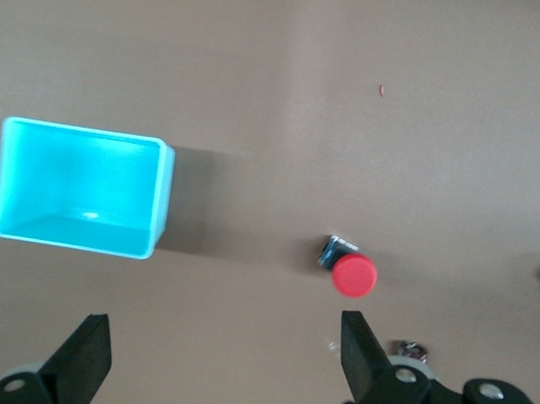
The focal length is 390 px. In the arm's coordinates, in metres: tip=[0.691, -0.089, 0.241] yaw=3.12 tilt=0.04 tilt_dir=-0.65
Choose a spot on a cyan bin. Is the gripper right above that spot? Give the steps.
Cyan bin: at (161, 198)
Where the gripper would land: (249, 216)
Offset right in the picture ≈ -0.080 m
Offset up in the picture ≈ 0.026 m
Picture right, in the arm's axes = (cos(yaw), sin(yaw)) = (cos(3.12), sin(3.12)) = (-1.000, 0.022)
Picture up, in the arm's axes = (-sin(yaw), cos(yaw)) = (-0.022, -1.000)
Move = offset right × picture right + offset up × picture up = -0.080 × (-1.000, 0.022) + 0.026 × (-0.022, -1.000) = (0.079, -0.028) m
Target = tip + move = (0.691, -0.089) + (0.079, -0.028) = (0.770, -0.117) m
Length of the move = √(0.079² + (-0.028)²) = 0.084 m
Lined up (within 0.02 m)? 0.084 ≥ 0.02, so no
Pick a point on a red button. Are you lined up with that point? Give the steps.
Red button: at (354, 273)
Where the gripper would land: (249, 216)
Offset right in the picture ≈ 0.091 m
Offset up in the picture ≈ -0.037 m
Picture right, in the arm's axes = (cos(yaw), sin(yaw)) = (cos(3.12), sin(3.12)) = (-1.000, 0.022)
Picture up, in the arm's axes = (-sin(yaw), cos(yaw)) = (-0.022, -1.000)
Move = offset right × picture right + offset up × picture up = 0.091 × (-1.000, 0.022) + (-0.037) × (-0.022, -1.000) = (-0.090, 0.039) m
Target = tip + move = (0.691, -0.089) + (-0.090, 0.039) = (0.601, -0.050) m
Length of the move = √((-0.090)² + 0.039²) = 0.098 m
Lined up (within 0.02 m)? 0.098 ≥ 0.02, so no
